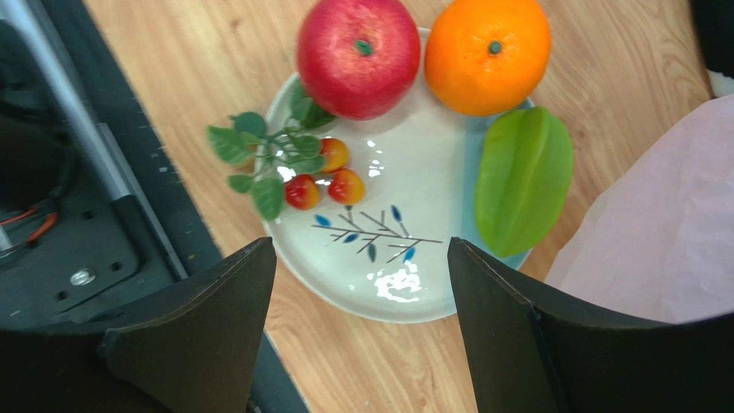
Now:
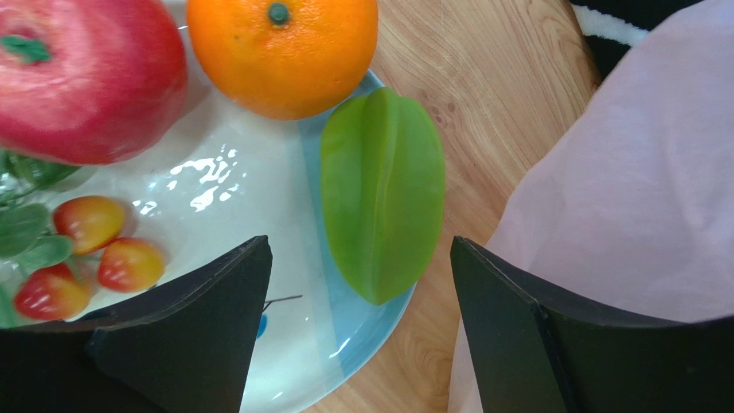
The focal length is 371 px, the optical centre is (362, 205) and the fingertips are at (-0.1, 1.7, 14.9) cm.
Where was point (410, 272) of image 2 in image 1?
[530, 238]
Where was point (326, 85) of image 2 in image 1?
[507, 96]
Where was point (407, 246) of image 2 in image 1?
[535, 216]
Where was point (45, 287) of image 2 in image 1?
[301, 186]
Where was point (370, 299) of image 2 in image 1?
[497, 252]
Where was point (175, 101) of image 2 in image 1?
[409, 89]
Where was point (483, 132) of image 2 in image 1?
[604, 159]
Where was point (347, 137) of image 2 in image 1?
[507, 135]
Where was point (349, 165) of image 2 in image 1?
[504, 155]
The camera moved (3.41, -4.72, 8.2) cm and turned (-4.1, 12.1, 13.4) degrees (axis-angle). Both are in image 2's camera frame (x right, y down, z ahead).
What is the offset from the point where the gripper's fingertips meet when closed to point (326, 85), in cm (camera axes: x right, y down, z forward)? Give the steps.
Match in image 1: (507, 96)
Lens distortion: small
With the camera's turn undone = (507, 96) rotated by (4.1, -12.1, -13.4) degrees = (395, 52)
Parallax in x = 395 - 326 = 69 px
Pixels from centre = 395 - 362 = 33 px
Depth = (focal length * move right - pixels from centre * move ahead) / parallax = (371 * 3.41 - 33 * 8.2) / 69 = (1265.11 - 270.6) / 69 = 994.51 / 69 = 14.4 cm
Right of the camera = (x - centre x) * depth / focal length = (326 - 362) * 14.4 / 371 = -1.4 cm
Down from the camera = (y - centre y) * depth / focal length = (85 - 205) * 14.4 / 371 = -4.7 cm
From the fingertips = (right, down, depth) - fingertips = (-1.4, -4.7, 14.4) - (-0.1, 1.7, 14.9) = (-1.3, -6.4, -0.5) cm
If I closed now, would that point be between the fingertips? no
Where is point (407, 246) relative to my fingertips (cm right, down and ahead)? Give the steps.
Match in image 1: (535, 216)
Lens distortion: small
With the camera's turn undone = (535, 216) rotated by (4.1, -12.1, -13.4) degrees = (443, 161)
Parallax in y = 161 - 246 = -85 px
Pixels from centre = 161 - 205 = -44 px
Depth = (focal length * move down - pixels from centre * move ahead) / parallax = (371 * (-4.72) - (-44) * 8.2) / (-85) = (-1751.12 - (-360.8)) / (-85) = -1390.32 / (-85) = 16.4 cm
Right of the camera = (x - centre x) * depth / focal length = (407 - 362) * 16.4 / 371 = 2.0 cm
Down from the camera = (y - centre y) * depth / focal length = (246 - 205) * 16.4 / 371 = 1.8 cm
From the fingertips = (right, down, depth) - fingertips = (2.0, 1.8, 16.4) - (-0.1, 1.7, 14.9) = (2.1, 0.1, 1.5) cm
If I closed now, would that point be between the fingertips? maybe
